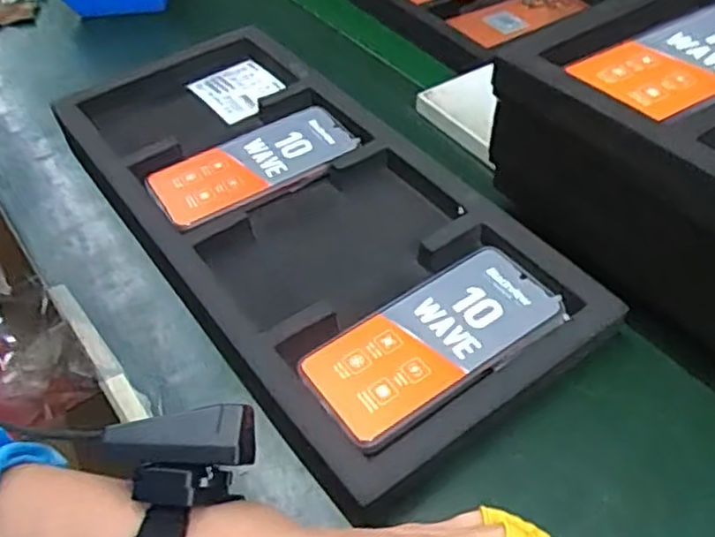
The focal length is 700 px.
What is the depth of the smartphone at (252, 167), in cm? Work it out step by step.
Opposite edges: (159, 205), (344, 127)
Actual size parallel to the image plane ~ 17.1 cm
Size in pixels = sqrt((344 - 159)**2 + (205 - 127)**2) = 201 px
Depth = focal length * actual size / size in pixels = 700 * 17.1 / 201 = 59.6 cm
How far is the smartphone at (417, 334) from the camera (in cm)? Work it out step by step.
Opposite edges: (327, 410), (535, 279)
Actual size parallel to the image plane ~ 16.2 cm
Size in pixels = sqrt((535 - 327)**2 + (410 - 279)**2) = 246 px
Depth = focal length * actual size / size in pixels = 700 * 16.2 / 246 = 46.1 cm
